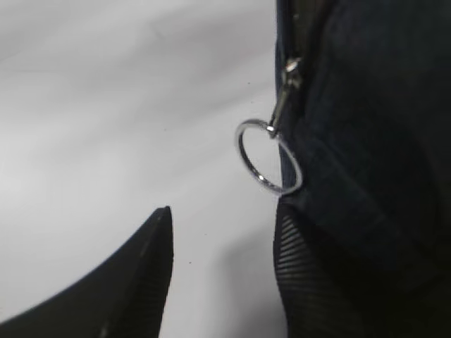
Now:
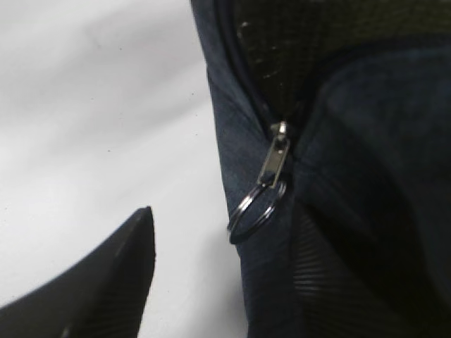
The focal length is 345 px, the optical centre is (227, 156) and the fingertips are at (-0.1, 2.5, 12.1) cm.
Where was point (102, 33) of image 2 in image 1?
[165, 28]
